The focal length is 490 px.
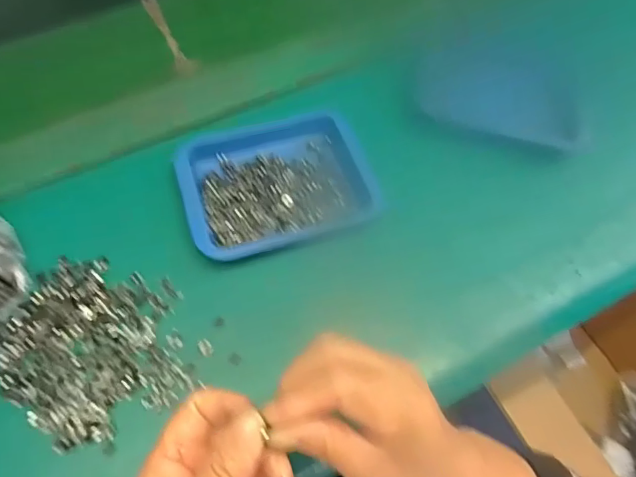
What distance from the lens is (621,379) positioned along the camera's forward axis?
111.6 cm

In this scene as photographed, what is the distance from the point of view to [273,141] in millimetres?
441

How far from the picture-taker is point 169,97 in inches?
18.69

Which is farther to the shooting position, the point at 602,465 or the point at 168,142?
the point at 602,465

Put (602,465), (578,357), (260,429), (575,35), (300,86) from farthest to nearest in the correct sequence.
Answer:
1. (578,357)
2. (602,465)
3. (575,35)
4. (300,86)
5. (260,429)

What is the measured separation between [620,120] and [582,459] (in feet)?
1.886

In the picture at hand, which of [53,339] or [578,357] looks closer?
[53,339]

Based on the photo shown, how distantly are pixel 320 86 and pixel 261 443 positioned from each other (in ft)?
1.147

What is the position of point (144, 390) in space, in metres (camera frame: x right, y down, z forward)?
(-0.121, 0.103, 0.344)

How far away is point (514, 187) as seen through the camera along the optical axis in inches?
19.52

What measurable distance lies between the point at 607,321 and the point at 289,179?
956 mm

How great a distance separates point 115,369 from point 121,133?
0.215 m

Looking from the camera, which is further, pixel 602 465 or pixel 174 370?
pixel 602 465

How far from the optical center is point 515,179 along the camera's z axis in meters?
0.503

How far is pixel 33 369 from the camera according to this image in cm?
33.8

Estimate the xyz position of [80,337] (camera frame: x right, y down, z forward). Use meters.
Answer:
(-0.173, 0.071, 0.351)

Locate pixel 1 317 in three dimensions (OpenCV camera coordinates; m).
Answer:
(-0.233, 0.057, 0.350)

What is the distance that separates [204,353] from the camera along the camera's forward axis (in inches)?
14.17

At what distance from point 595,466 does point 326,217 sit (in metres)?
0.728

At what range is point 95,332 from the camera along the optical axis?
1.163ft

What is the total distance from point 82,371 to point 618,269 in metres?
0.421

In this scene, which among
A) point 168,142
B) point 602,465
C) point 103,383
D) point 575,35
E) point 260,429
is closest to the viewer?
point 260,429

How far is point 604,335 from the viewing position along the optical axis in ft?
3.731
